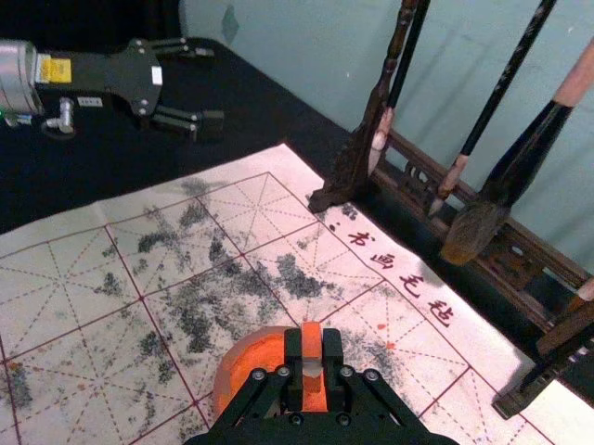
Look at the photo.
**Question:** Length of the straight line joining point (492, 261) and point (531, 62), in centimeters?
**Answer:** 19.3 cm

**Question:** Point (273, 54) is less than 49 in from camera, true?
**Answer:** Yep

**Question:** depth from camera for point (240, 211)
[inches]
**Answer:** 15.6 in

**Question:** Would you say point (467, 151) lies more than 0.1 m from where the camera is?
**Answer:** Yep

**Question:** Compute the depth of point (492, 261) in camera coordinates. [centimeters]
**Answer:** 29.5 cm

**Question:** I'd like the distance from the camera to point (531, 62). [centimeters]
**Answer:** 33.4 cm

